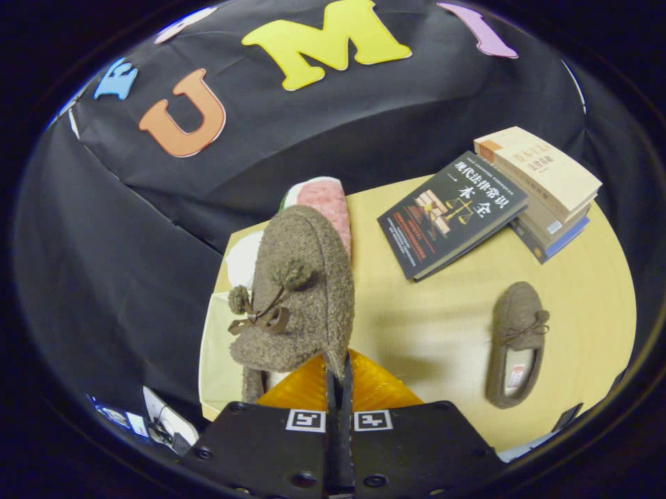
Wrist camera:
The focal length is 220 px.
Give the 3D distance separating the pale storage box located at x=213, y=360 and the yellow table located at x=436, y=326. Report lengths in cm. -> 42.0 cm
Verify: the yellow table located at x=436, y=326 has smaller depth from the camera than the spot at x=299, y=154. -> yes
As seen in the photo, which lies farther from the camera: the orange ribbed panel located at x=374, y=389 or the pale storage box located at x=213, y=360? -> the pale storage box
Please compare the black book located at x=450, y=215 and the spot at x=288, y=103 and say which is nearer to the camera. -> the black book located at x=450, y=215
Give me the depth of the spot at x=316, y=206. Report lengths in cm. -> 45.4 cm
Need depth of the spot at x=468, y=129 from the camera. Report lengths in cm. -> 46.4 cm
